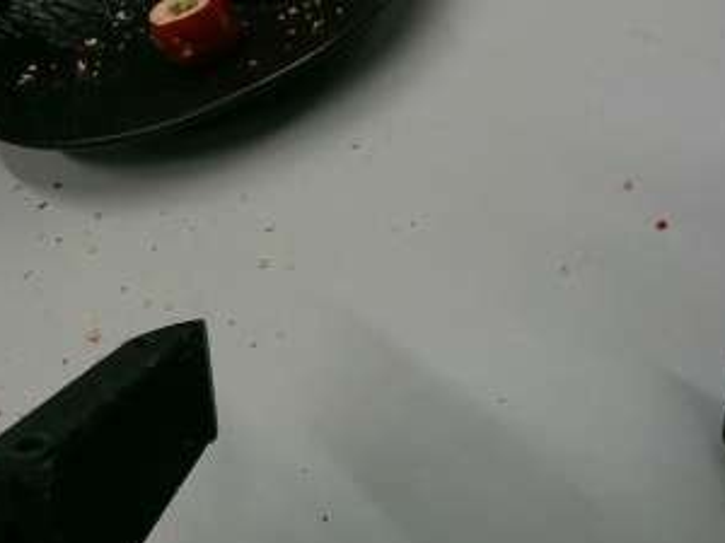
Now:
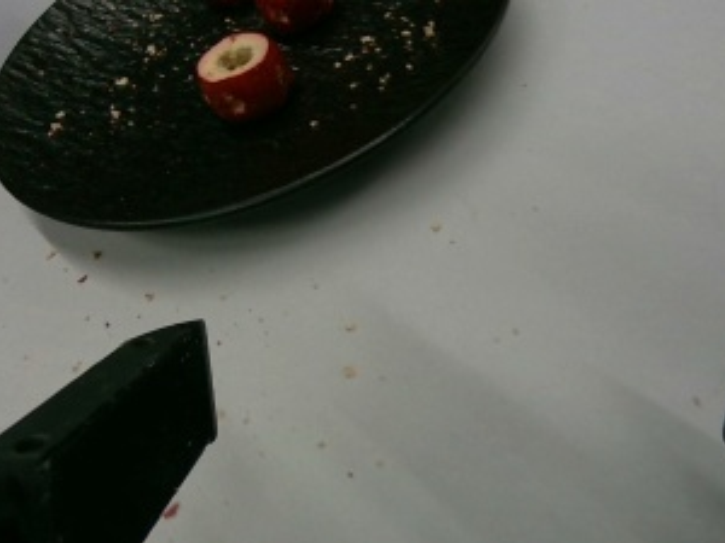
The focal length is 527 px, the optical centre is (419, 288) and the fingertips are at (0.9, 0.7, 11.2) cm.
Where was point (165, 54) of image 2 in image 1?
[133, 19]
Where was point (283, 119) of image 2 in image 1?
[228, 63]
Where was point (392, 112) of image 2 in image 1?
[317, 44]
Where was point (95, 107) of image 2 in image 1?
[65, 62]
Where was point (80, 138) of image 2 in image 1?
[48, 86]
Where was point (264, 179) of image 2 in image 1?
[199, 104]
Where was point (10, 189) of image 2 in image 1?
out of view
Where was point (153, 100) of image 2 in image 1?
[118, 55]
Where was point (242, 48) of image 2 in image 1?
out of view
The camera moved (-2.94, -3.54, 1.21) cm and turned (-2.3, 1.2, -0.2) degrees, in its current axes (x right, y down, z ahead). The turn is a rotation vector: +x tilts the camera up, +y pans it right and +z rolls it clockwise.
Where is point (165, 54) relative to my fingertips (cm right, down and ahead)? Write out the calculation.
In image 1: (133, 19)
Lens distortion: small
Corrected for the turn = (133, 19) rotated by (2.3, -1.2, 0.2) degrees = (113, -13)
Disparity in y = -13 − 54 = -67 px
Pixels from centre = -13 − 288 = -301 px
Depth = (focal length × move down − pixels from centre × move ahead) ÷ disparity = (527 × (-3.54) − (-301) × 1.21) ÷ (-67) = (-1865.58 − (-364.21)) ÷ (-67) = -1501.37 ÷ (-67) = 22.4 cm
Right of the camera ≈ -11.0 cm
Down from the camera ≈ -10.1 cm
Offset = (right, down, depth) − fingertips = (-11.0, -10.1, 22.4) − (0.9, 0.7, 11.2) = (-11.9, -10.8, 11.2) cm
Between the fingers? no
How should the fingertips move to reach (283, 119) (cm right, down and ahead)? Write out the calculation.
In image 1: (228, 63)
Lens distortion: small
Corrected for the turn = (228, 63) rotated by (2.3, -1.2, 0.2) degrees = (213, 35)
Disparity in y = 35 − 119 = -84 px
Pixels from centre = 35 − 288 = -253 px
Depth = (focal length × move down − pixels from centre × move ahead) ÷ disparity = (527 × (-3.54) − (-253) × 1.21) ÷ (-84) = (-1865.58 − (-306.13)) ÷ (-84) = -1559.45 ÷ (-84) = 18.6 cm
Right of the camera = (x − centre x) × depth ÷ focal length = (283 − 419) × 18.6 ÷ 527 = -4.8 cm
Down from the camera = (y − centre y) × depth ÷ focal length = (119 − 288) × 18.6 ÷ 527 = -6.0 cm
Offset = (right, down, depth) − fingertips = (-4.8, -6.0, 18.6) − (0.9, 0.7, 11.2) = (-5.7, -6.7, 7.4) cm
Between the fingers? no
